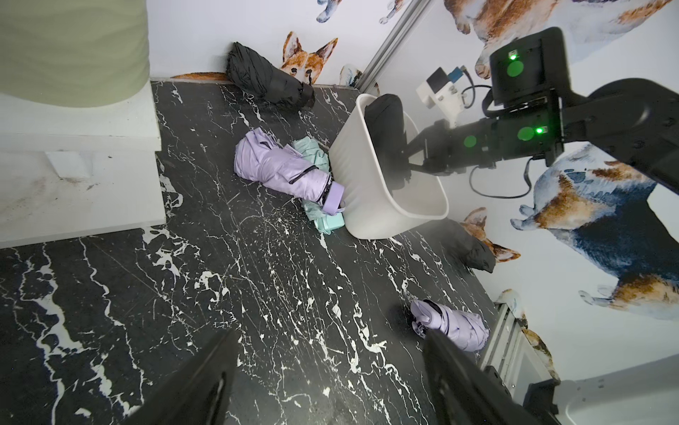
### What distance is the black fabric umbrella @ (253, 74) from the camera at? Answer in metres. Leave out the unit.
0.427

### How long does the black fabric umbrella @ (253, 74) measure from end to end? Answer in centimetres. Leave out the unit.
17.3

